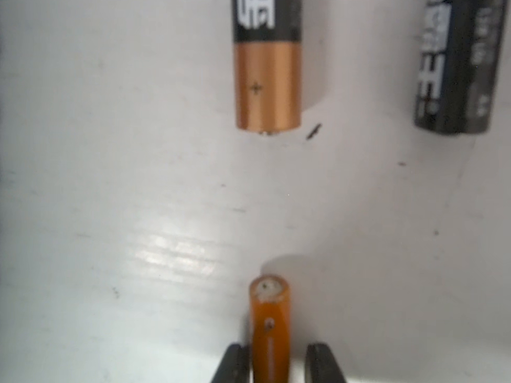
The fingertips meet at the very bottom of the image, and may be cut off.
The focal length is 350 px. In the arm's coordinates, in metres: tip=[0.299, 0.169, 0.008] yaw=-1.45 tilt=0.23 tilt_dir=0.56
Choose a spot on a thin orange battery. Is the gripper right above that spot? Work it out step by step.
Thin orange battery: at (269, 290)
Going straight down, the gripper lands at: (270, 365)
Error right in the image ≈ 0.000 m
Error up in the image ≈ 0.021 m
Image right, in the arm's axes = (cos(yaw), sin(yaw)) = (cos(-1.45), sin(-1.45)) = (0.121, -0.993)
Image up, in the arm's axes = (-sin(yaw), cos(yaw)) = (0.993, 0.121)
Move = error right × image right + error up × image up = 0.000 × (0.121, -0.993) + 0.021 × (0.993, 0.121) = (0.021, 0.003) m
Goal = tip + move = (0.299, 0.169) + (0.021, 0.003) = (0.320, 0.172) m
Distance to move = √(0.021² + 0.003²) = 0.021 m
Lined up (within 0.02 m)? 0.021 ≥ 0.02, so no
